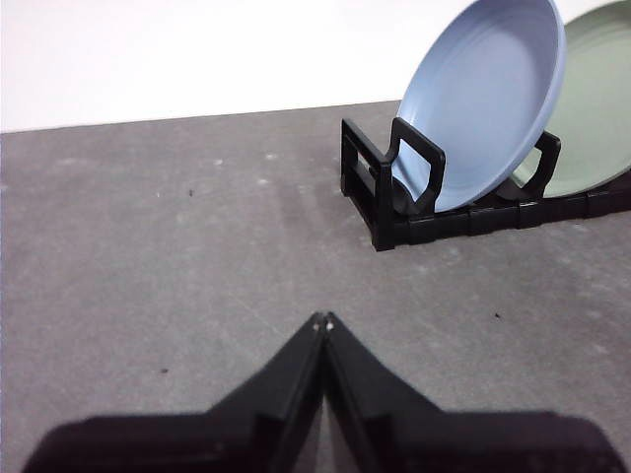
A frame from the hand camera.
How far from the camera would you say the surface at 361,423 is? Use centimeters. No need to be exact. about 7 cm
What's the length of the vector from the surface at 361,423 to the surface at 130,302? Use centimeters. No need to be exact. about 29 cm
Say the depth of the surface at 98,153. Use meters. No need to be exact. about 0.58 m
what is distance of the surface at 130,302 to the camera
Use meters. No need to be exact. about 0.32 m
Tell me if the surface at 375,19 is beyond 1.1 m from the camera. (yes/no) no
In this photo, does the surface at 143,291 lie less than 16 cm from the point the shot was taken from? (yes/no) no
